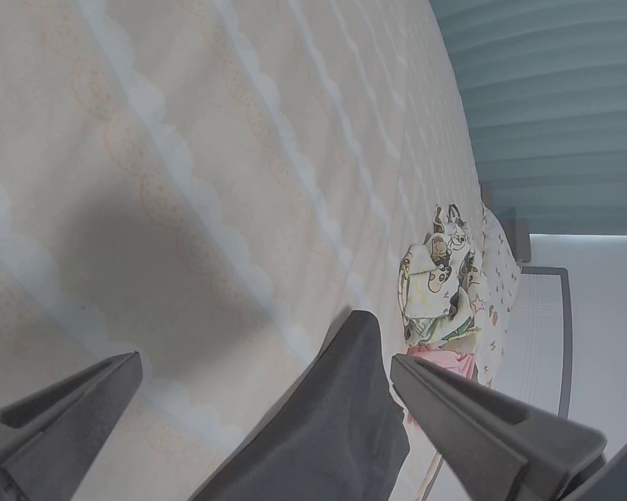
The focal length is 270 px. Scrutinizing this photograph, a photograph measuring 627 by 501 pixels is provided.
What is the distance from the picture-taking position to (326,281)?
20.5cm

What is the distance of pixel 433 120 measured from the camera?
1.562 feet

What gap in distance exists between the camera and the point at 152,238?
10.3 cm

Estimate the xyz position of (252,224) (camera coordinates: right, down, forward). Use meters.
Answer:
(-0.033, -0.014, 0.148)

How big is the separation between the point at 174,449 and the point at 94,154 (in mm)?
147

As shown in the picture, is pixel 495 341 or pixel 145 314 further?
pixel 495 341

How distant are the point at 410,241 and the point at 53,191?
356 millimetres

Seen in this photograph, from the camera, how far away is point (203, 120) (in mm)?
117

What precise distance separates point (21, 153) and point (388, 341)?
0.343m

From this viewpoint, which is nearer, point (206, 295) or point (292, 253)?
point (206, 295)

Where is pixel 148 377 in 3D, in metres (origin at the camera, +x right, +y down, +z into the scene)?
(-0.072, 0.060, 0.103)

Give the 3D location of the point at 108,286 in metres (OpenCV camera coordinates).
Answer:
(-0.080, 0.016, 0.089)

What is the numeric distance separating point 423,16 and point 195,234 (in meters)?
0.822

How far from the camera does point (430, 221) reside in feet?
1.403

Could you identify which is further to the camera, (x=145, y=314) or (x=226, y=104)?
(x=226, y=104)

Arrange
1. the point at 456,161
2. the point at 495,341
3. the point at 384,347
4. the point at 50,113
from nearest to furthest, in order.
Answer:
the point at 50,113 → the point at 384,347 → the point at 456,161 → the point at 495,341

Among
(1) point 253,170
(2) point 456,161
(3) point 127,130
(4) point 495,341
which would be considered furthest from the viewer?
(4) point 495,341

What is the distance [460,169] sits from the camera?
2.343 feet

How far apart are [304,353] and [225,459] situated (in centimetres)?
8.8

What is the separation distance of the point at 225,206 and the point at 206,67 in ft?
0.247

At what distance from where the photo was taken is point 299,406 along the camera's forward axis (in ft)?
0.557

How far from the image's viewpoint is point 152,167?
0.100 meters

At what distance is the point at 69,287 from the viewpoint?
7.6 cm
